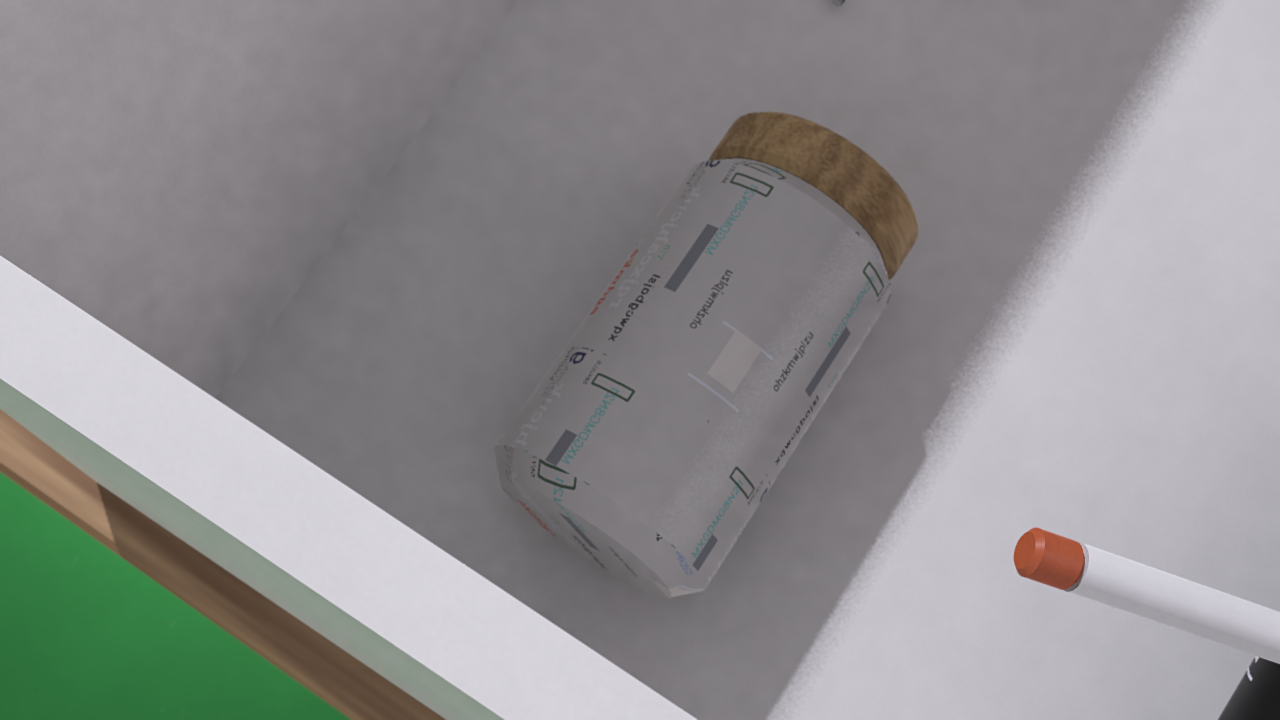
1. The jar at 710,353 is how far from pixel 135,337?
12.9 cm
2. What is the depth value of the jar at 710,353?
36.7 cm
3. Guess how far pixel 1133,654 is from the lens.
41.4 cm
